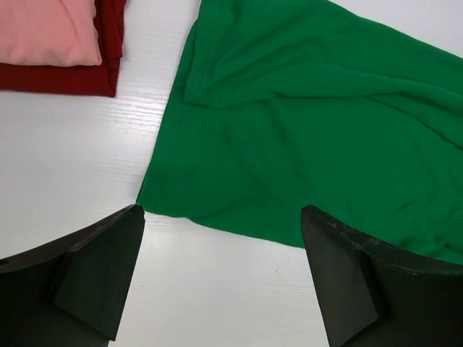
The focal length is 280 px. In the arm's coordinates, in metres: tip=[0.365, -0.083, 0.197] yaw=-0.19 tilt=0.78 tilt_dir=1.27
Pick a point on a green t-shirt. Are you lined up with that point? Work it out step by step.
Green t-shirt: pixel (304, 103)
Spot straight below the gripper: (211, 174)
Offset right in the picture ≈ 0.108 m
Offset up in the picture ≈ 0.081 m
Picture right, in the arm's axes = (cos(yaw), sin(yaw)) = (cos(-0.19), sin(-0.19)) = (0.982, -0.189)
Picture up, in the arm's axes = (-sin(yaw), cos(yaw)) = (0.189, 0.982)
Move = offset right × picture right + offset up × picture up = 0.108 × (0.982, -0.189) + 0.081 × (0.189, 0.982) = (0.121, 0.059) m
Target = tip + move = (0.365, -0.083) + (0.121, 0.059) = (0.486, -0.024) m
Length of the move = √(0.121² + 0.059²) = 0.135 m
Lined up (within 0.02 m)? 0.135 ≥ 0.02, so no
